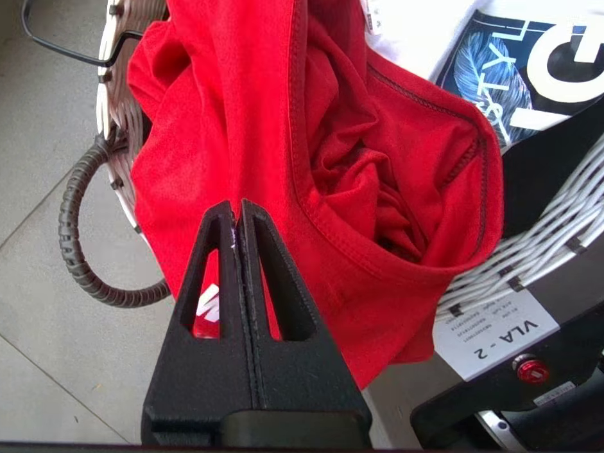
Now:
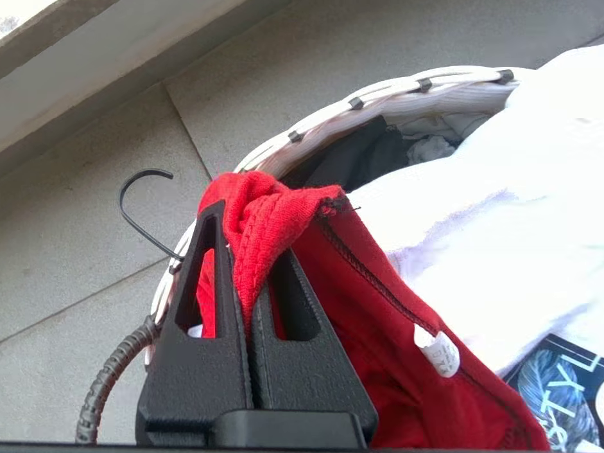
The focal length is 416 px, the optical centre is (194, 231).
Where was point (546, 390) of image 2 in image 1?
[481, 74]
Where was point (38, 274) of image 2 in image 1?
[7, 172]
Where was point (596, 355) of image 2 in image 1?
[525, 21]
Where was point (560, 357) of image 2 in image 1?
[491, 36]
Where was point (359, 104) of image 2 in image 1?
out of view
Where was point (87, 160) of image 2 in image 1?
[6, 37]
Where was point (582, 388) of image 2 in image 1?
[514, 60]
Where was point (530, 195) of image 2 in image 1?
out of view
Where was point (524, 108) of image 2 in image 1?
out of view
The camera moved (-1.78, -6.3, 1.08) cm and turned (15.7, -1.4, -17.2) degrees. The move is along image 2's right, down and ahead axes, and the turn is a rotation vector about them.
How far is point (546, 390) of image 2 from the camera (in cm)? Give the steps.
Match in image 1: (481, 74)
Lens distortion: too large to triangulate
Depth ≈ 23.4 cm
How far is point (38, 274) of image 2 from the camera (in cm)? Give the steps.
Match in image 1: (7, 172)
Lens distortion: small
Corrected for the turn = (7, 172) rotated by (-15.7, 1.4, 17.2) degrees = (31, 235)
Parallax in y = 235 − 274 = -39 px
Pixels from centre = 235 − 231 = 4 px
Depth = (focal length × move down − pixels from centre × move ahead) ÷ parallax = (416 × (-6.3) − 4 × 1.08) ÷ (-39) = (-2620.8 − 4.32) ÷ (-39) = -2625.12 ÷ (-39) = 67.3 cm
